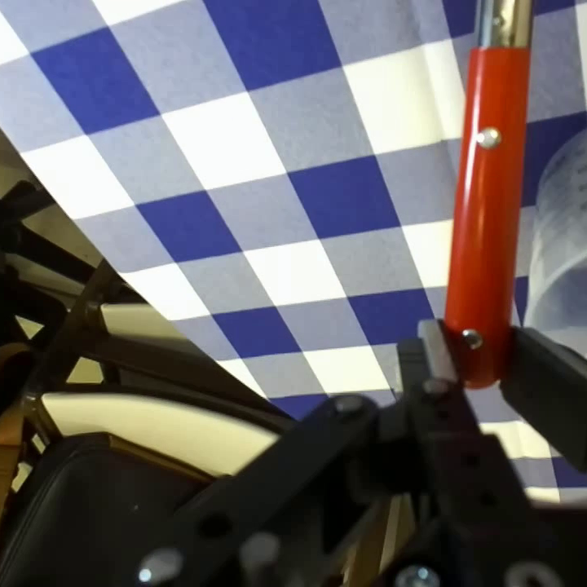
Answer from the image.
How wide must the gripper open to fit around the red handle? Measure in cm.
About 1.6 cm, judging by the image.
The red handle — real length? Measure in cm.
Looks like 8.7 cm.
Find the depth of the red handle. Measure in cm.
15.5 cm.
